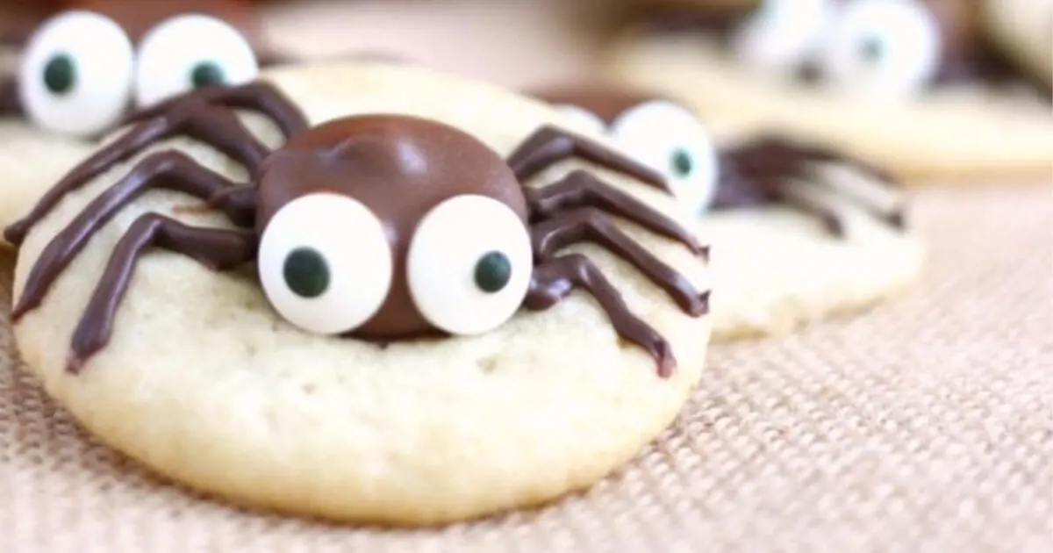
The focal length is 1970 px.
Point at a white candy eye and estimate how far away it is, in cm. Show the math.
Position in the image: (325, 263)
Edges: (305, 196), (344, 332)
Size in the image = √((344 - 305)² + (332 - 196)²) = 141 px
Actual size ≈ 1.2 cm
Distance = focal length × actual size / size in the image = 1970 × 1.2 / 141 = 16.8 cm
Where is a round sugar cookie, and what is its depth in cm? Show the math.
Position in the image: (346, 390)
Edges: (14, 332), (698, 369)
Size in the image = √((698 - 14)² + (369 - 332)²) = 685 px
Actual size ≈ 6.1 cm
Distance = focal length × actual size / size in the image = 1970 × 6.1 / 685 = 17.5 cm
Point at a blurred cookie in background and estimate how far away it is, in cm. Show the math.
Position in the image: (762, 211)
Edges: (547, 84), (898, 293)
Size in the image = √((898 - 547)² + (293 - 84)²) = 409 px
Actual size ≈ 4.7 cm
Distance = focal length × actual size / size in the image = 1970 × 4.7 / 409 = 22.6 cm
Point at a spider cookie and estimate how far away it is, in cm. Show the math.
Position in the image: (363, 295)
Edges: (16, 274), (705, 316)
Size in the image = √((705 - 16)² + (316 - 274)²) = 690 px
Actual size ≈ 6.2 cm
Distance = focal length × actual size / size in the image = 1970 × 6.2 / 690 = 17.7 cm
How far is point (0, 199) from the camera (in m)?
0.201
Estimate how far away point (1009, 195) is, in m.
0.268
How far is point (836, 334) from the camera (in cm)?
21.4
